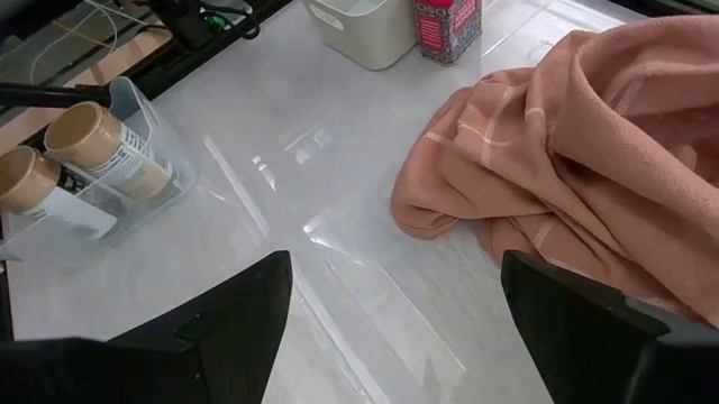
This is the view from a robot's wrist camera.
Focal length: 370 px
If the pink cloth seen at <565, 152> were dragged vertically to the bottom of the photo, would the bottom-right quarter contain it? Yes
To bring the tan lid seen at <28, 170> within the gripper's grasp, should the gripper travel toward the camera image's left side? Yes
